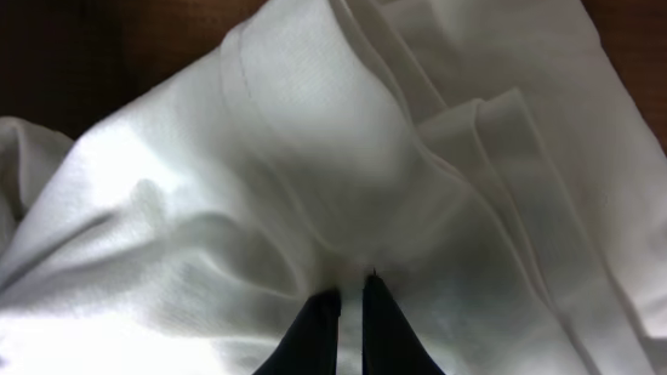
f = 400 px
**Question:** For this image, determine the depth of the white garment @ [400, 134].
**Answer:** 98 millimeters

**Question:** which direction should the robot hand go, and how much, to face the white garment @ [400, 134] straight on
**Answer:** right: 13 millimeters, up: 38 millimeters

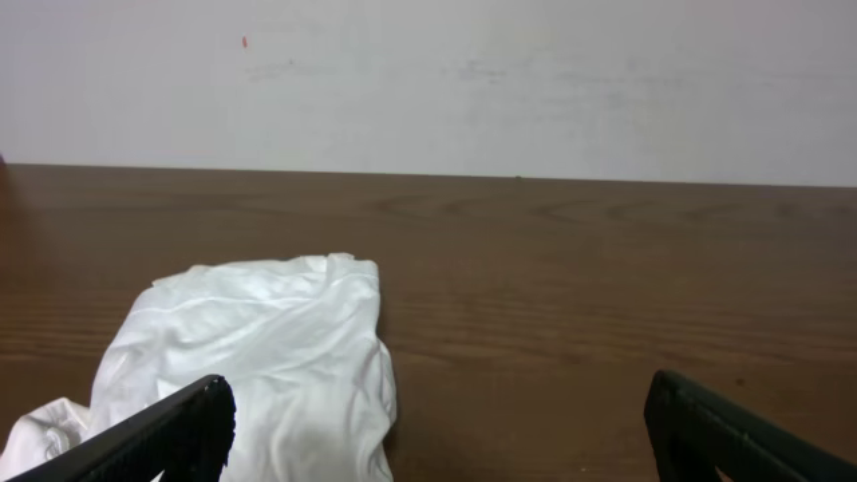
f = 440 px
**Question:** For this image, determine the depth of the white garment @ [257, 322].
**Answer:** 280 millimeters

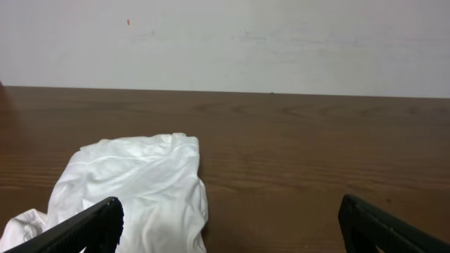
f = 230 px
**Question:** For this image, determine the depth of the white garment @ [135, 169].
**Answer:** 280 millimeters

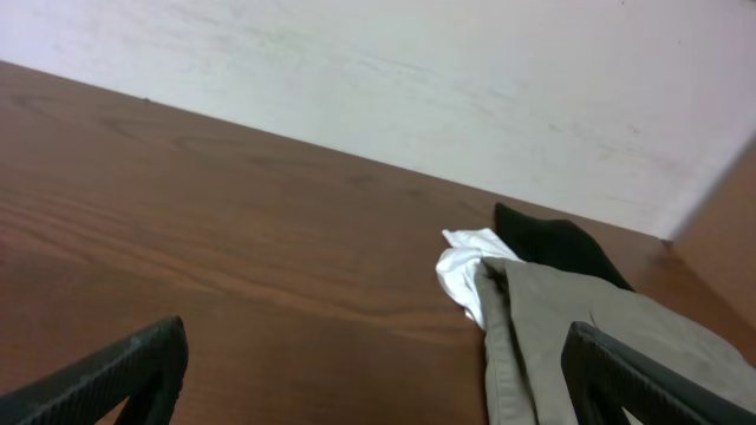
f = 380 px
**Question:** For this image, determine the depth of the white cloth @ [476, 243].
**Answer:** 467 millimeters

